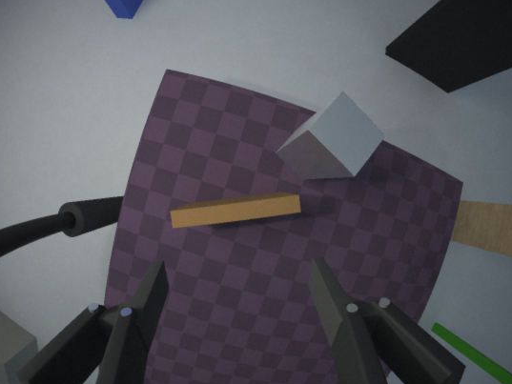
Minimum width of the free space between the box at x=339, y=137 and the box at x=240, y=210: 6 centimetres
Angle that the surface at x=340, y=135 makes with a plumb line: 90°
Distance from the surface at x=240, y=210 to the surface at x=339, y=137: 19 centimetres
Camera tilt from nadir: 5°
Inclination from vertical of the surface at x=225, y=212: 90°
